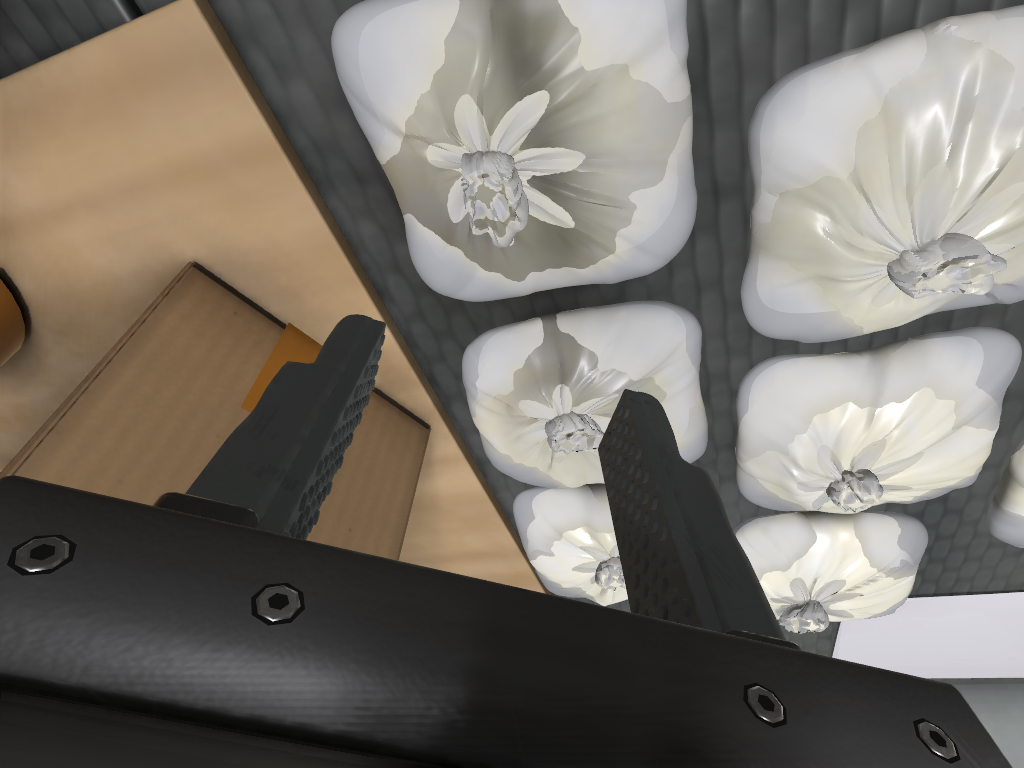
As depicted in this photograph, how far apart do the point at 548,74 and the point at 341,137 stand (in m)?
0.10

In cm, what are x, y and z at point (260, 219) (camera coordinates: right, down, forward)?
(-11.1, -7.3, 26.4)

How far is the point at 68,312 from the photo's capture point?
0.31 m

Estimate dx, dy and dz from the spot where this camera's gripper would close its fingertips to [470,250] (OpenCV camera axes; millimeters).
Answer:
(-13, -56, 92)

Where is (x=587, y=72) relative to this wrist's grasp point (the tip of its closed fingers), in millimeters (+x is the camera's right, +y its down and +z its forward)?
(28, -101, 39)

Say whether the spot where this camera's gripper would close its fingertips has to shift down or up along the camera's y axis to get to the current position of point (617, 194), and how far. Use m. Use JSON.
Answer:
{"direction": "up", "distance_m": 0.071}

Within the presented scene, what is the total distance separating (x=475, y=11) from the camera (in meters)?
0.19

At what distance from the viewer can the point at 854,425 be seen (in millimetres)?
289

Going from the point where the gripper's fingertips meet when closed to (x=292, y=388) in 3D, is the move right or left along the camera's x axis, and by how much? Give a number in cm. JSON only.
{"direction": "left", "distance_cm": 3.6}

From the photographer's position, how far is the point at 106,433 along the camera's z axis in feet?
0.71

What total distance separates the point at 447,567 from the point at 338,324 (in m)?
0.37

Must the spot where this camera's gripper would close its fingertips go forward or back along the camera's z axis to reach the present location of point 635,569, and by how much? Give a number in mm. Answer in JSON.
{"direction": "back", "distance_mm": 36}

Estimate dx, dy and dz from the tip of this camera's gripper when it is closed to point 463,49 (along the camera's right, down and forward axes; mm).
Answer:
(-12, -109, 40)

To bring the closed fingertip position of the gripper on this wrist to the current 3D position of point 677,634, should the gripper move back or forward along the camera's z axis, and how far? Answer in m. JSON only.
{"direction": "back", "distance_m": 0.085}

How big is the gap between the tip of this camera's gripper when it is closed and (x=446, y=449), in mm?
219

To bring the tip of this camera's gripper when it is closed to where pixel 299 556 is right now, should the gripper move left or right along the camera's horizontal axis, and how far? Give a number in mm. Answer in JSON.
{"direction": "left", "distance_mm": 18}

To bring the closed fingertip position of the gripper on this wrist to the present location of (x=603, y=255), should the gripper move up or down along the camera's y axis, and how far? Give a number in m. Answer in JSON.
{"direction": "up", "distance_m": 0.052}

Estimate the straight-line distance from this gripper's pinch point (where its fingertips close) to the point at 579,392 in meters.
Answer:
0.14

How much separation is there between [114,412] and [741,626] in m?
0.23

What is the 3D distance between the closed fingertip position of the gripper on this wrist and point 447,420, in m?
0.20
